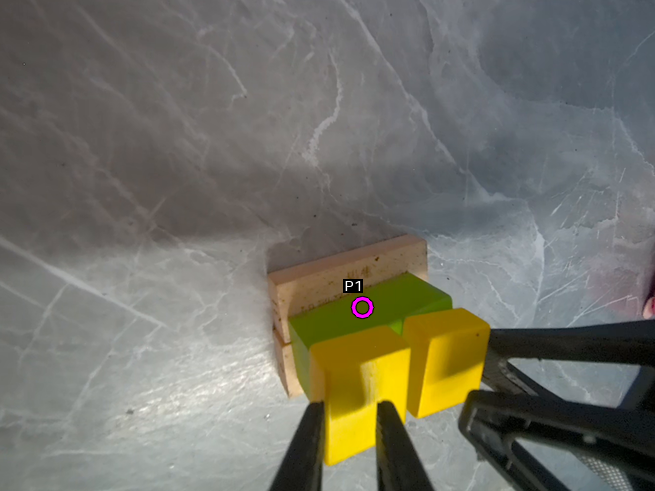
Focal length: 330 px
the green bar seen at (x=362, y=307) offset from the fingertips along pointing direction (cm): 4.6
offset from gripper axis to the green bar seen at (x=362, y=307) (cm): 0.5 right, 0.2 up
